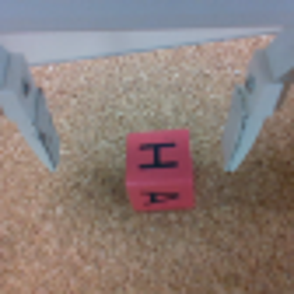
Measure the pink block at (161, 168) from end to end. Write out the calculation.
Real size ≈ 4.3 cm
Edge pixels: (161, 131), (161, 208)
Apparent size = 208 - 131 = 77 px
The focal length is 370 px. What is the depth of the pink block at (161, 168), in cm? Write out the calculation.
Distance from the camera = focal length × real size / apparent size = 370 × 4.3 / 77 = 20.7 cm
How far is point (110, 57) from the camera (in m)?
0.30
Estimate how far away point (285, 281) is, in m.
0.19
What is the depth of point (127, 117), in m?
0.26
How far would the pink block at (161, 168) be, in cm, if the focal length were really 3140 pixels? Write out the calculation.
Distance from the camera = focal length × real size / apparent size = 3140 × 4.3 / 77 = 175.4 cm
